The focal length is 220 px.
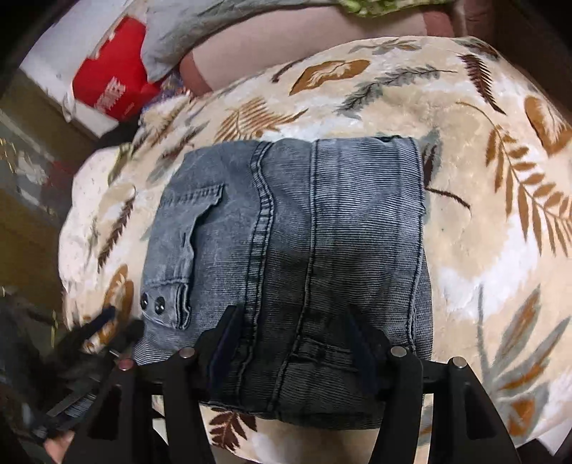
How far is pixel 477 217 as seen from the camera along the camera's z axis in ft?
0.372

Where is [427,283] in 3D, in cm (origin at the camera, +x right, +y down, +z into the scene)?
(7.8, 1.9, 10.6)

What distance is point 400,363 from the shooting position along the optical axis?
6.3 cm

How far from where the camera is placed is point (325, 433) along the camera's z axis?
0.109 metres

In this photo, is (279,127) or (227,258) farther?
(279,127)

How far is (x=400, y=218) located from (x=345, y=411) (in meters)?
0.105

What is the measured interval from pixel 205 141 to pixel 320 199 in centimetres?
28.1

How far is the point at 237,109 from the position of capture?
321mm

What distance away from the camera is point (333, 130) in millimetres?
192

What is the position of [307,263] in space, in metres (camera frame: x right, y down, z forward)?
(0.010, 0.007, 0.118)

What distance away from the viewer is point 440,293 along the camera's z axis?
0.366 feet

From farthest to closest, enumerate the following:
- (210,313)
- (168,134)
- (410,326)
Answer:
(168,134)
(210,313)
(410,326)

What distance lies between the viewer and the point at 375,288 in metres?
0.105

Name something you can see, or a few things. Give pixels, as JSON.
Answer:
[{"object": "leaf-print blanket", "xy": [482, 232]}]

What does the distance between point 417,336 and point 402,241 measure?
52 mm

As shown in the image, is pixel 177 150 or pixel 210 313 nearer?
pixel 210 313

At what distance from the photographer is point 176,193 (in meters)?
0.177

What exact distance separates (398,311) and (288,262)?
0.064 metres
